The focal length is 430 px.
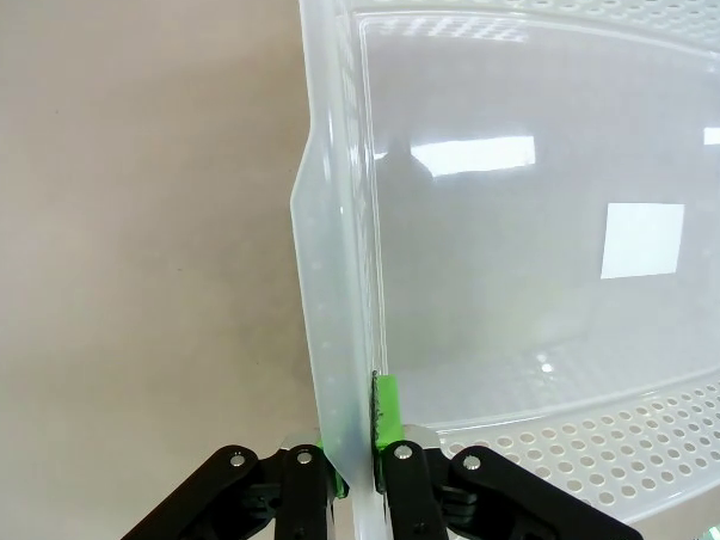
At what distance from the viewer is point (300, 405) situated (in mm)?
191

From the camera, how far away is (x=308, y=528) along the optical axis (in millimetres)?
74

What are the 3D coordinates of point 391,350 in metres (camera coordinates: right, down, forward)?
(0.013, 0.034, 0.183)

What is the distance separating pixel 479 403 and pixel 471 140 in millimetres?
119

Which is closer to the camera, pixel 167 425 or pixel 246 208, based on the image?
pixel 246 208

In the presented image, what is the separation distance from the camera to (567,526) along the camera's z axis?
2.67 inches

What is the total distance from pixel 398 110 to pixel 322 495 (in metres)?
0.128

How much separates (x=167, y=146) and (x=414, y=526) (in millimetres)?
150

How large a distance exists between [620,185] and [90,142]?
0.223m

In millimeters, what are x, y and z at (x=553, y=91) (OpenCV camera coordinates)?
(76, -70, 149)

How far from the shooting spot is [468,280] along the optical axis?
172 millimetres

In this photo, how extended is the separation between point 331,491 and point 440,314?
3.91 inches

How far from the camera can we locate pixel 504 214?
165 mm

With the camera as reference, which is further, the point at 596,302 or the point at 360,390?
the point at 596,302

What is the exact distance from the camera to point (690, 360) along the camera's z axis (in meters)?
0.194

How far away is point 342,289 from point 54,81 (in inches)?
6.11

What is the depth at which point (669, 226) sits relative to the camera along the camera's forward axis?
0.168 m

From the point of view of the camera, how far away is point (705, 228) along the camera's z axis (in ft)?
0.555

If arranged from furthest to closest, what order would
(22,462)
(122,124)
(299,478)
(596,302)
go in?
(22,462)
(596,302)
(122,124)
(299,478)

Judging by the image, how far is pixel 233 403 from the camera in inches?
7.46

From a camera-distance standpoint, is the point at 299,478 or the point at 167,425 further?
the point at 167,425

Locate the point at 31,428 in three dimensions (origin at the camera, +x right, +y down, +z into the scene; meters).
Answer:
(-0.199, 0.096, 0.196)

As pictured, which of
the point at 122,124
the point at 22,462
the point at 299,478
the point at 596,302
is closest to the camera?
the point at 299,478
